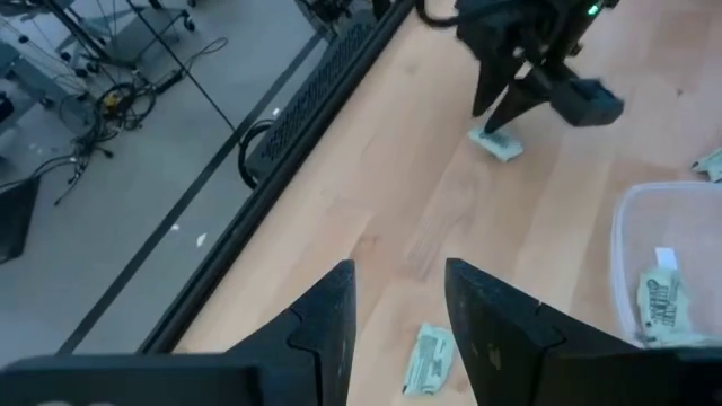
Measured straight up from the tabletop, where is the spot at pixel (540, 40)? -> 112 mm
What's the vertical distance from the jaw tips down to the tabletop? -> 212 mm
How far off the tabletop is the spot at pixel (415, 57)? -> 0 mm
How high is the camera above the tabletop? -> 315 mm
